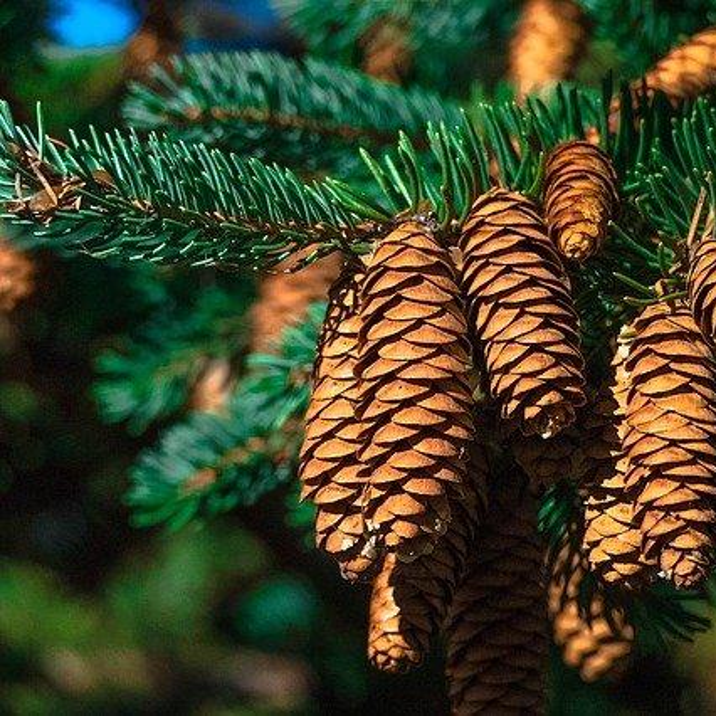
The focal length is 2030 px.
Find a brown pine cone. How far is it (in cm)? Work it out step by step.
Location: (412, 392)
Edges: (412, 221), (412, 557)
Size in pixels = 557 - 221 = 336 px
Physical size ≈ 8.4 cm
Depth = focal length × physical size / size in pixels = 2030 × 8.4 / 336 = 50.8 cm
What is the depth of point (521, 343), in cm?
51.1
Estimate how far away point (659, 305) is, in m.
0.544
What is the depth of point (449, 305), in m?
0.522
